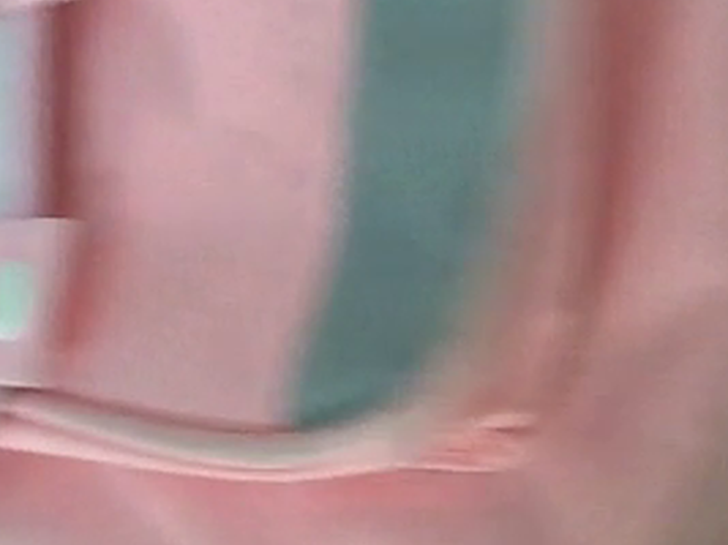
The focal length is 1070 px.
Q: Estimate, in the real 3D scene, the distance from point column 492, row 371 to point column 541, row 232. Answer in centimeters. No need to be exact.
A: From point column 492, row 371 to point column 541, row 232 it is 2 cm.
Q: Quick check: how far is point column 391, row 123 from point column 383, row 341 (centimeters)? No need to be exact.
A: Point column 383, row 341 lies at a distance from point column 391, row 123 of about 3 cm.
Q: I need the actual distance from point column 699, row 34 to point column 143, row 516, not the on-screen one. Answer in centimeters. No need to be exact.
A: Straight-line distance, point column 699, row 34 to point column 143, row 516: 11 cm.
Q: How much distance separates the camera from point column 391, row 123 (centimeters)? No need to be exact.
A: In this image, the depth of point column 391, row 123 is roughly 14 cm.
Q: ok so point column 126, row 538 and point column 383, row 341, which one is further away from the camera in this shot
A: As for point column 126, row 538 and point column 383, row 341, the farther away is point column 126, row 538.
